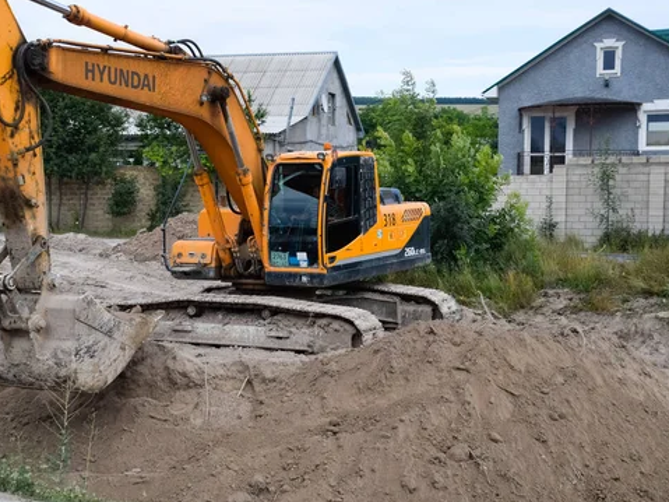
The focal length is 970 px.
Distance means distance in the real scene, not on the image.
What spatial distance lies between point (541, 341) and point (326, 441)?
2092 millimetres

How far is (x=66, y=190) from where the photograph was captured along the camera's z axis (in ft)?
96.1

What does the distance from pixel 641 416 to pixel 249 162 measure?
5.60 meters

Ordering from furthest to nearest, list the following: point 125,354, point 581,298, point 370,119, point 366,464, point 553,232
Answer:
point 370,119 → point 553,232 → point 581,298 → point 125,354 → point 366,464

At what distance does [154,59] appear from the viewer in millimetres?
9241

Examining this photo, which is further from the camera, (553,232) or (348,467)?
(553,232)

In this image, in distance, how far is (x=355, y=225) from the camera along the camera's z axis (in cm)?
1163

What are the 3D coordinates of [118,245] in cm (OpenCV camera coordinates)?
(-478, -12, 2133)

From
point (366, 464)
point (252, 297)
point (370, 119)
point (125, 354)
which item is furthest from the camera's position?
point (370, 119)

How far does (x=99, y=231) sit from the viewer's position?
29.0m

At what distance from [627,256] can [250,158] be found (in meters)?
9.33

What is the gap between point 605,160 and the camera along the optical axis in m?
20.2

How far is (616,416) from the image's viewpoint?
23.4ft

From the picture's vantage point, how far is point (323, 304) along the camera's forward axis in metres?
11.5

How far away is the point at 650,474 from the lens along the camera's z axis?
264 inches

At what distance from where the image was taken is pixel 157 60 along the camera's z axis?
9281 mm

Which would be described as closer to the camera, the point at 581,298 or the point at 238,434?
the point at 238,434

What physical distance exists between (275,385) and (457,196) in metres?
8.98

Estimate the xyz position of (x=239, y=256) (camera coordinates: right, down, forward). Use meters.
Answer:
(-1.15, 0.07, 11.76)

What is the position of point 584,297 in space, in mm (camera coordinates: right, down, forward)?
(3859, 712, 15126)

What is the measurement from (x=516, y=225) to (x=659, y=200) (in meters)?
4.27

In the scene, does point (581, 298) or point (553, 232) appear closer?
point (581, 298)

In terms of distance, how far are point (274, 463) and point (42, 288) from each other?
2.19 m
